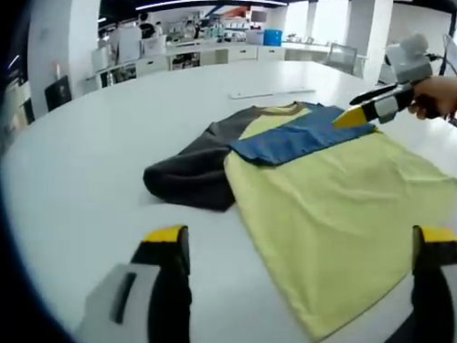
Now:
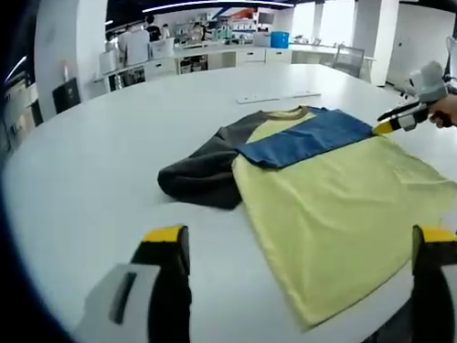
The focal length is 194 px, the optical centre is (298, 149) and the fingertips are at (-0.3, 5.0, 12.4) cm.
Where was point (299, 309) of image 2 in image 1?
[305, 321]
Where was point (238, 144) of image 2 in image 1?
[230, 140]
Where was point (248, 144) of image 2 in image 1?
[241, 140]
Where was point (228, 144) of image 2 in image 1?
[219, 140]
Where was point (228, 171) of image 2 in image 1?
[220, 169]
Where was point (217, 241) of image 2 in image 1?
[210, 246]
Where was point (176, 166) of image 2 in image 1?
[164, 164]
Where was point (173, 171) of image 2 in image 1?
[160, 169]
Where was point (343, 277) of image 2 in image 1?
[349, 283]
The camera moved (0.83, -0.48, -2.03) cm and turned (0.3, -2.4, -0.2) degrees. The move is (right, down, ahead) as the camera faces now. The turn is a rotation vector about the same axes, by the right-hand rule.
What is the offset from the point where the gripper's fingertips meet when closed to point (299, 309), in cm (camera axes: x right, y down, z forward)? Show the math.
Match in image 1: (305, 321)
Lens distortion: too large to triangulate
Depth ~ 13.9 cm
Right of the camera ~ 0.0 cm
Down from the camera ~ 15.4 cm
Offset = (right, down, depth) - fingertips = (0.0, 15.4, 13.9) - (-0.3, 5.0, 12.4) = (0.3, 10.4, 1.5) cm
Between the fingers? no
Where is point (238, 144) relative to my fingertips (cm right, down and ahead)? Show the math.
Match in image 1: (230, 140)
Lens distortion: small
Corrected for the turn = (230, 140) rotated by (-0.3, 2.4, 0.2) degrees = (239, 141)
Disparity in y = 141 - 144 = -3 px, too small to triangulate
Depth ~ 35.5 cm
Right of the camera ~ -11.5 cm
Down from the camera ~ -1.0 cm
Offset = (right, down, depth) - fingertips = (-11.5, -1.0, 35.5) - (-0.3, 5.0, 12.4) = (-11.2, -6.0, 23.1) cm
Between the fingers? no
